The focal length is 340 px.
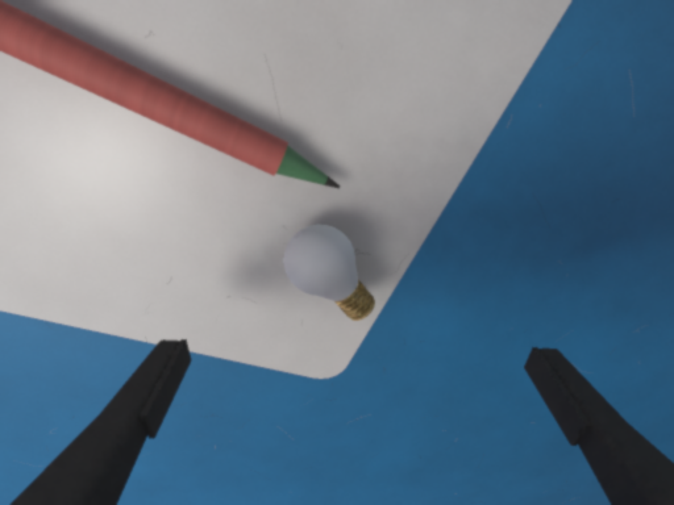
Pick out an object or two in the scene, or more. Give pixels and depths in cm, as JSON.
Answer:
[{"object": "pen", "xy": [148, 95], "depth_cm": 8.5}, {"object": "bulb", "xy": [328, 268], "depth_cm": 10.1}]

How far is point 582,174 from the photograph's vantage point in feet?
0.393

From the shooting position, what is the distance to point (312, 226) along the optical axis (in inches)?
4.24

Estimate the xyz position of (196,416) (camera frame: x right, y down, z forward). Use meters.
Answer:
(-0.069, 0.081, 0.168)

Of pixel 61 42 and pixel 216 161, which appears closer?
pixel 61 42

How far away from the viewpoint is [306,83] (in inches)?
3.77

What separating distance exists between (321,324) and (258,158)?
0.075 meters

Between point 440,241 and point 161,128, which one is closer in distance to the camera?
point 161,128

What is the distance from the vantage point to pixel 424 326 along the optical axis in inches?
5.93

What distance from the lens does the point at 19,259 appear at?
4.54 inches

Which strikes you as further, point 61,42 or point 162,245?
point 162,245

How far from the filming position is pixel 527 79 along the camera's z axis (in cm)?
10.2

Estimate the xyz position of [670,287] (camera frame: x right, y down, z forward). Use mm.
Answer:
(148, 16, 152)

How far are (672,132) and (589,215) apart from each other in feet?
0.114

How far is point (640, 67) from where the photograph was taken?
0.340 ft

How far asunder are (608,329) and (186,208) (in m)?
0.192

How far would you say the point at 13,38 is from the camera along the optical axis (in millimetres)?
77

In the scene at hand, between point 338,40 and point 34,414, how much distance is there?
0.204 m
